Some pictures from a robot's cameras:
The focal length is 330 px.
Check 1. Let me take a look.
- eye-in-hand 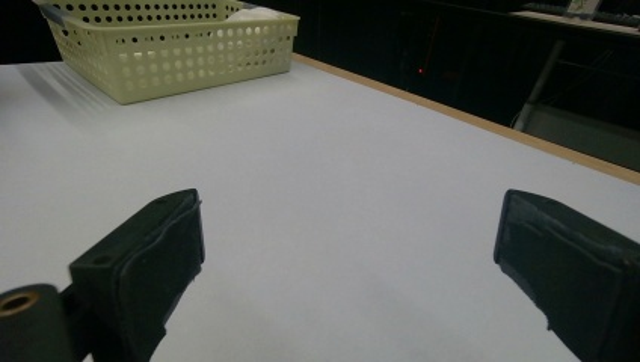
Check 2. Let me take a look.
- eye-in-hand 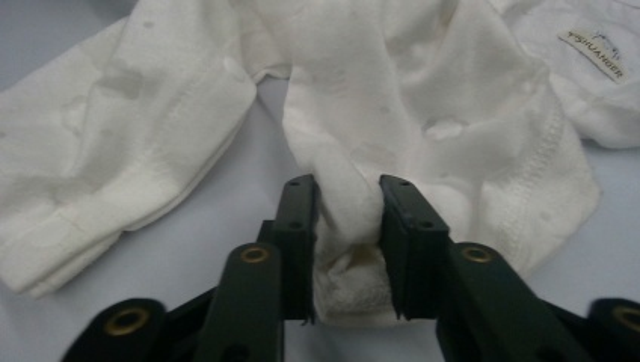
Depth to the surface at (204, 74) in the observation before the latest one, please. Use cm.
About 42.5 centimeters
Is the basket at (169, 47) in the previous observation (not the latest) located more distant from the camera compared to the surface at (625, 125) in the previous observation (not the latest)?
No
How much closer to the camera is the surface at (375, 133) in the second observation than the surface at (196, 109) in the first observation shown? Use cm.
26.6 centimeters
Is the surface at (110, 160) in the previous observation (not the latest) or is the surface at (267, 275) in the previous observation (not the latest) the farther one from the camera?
The surface at (110, 160) in the previous observation (not the latest)
